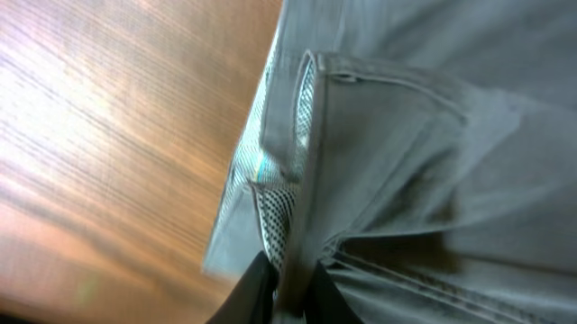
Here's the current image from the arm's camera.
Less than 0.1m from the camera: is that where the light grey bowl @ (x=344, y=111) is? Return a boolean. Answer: light grey bowl not found
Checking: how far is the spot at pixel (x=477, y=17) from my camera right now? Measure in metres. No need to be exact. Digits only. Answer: 0.18
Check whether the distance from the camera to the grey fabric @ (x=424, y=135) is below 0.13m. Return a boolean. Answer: false
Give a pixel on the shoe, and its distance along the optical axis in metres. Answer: not found
